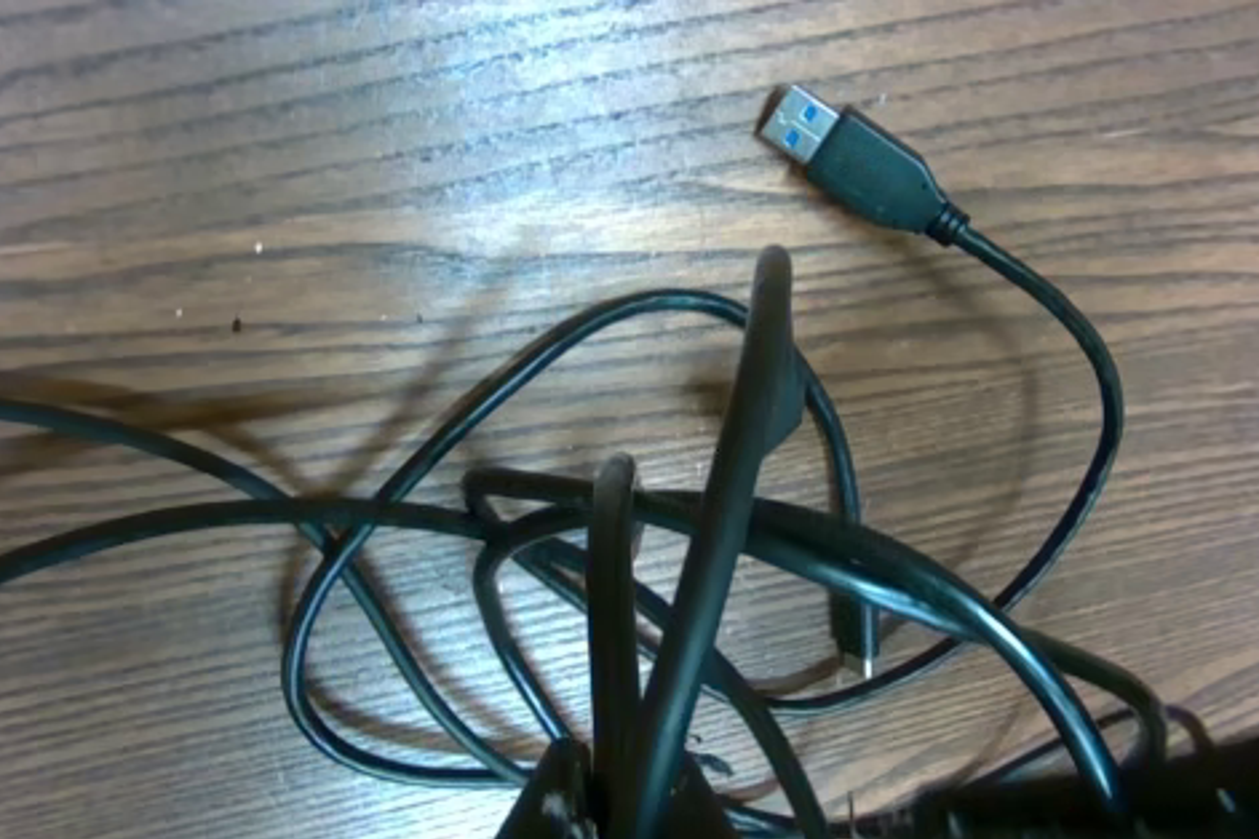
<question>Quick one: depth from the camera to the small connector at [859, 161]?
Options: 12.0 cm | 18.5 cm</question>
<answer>18.5 cm</answer>
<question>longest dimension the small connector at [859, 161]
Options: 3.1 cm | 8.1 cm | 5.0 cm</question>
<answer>5.0 cm</answer>
